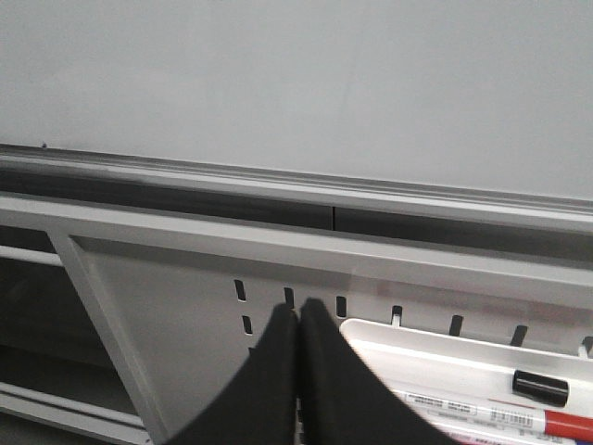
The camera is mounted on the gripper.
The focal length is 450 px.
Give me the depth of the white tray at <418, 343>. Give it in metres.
Roughly 0.33m.
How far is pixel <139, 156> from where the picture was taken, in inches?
Roughly 11in.
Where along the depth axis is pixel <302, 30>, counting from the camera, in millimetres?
Roughly 210mm.
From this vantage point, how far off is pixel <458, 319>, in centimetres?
Roughly 31cm.
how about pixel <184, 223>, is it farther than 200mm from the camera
Yes.
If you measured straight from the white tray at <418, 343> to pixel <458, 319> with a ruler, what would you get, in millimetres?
Roughly 35mm.
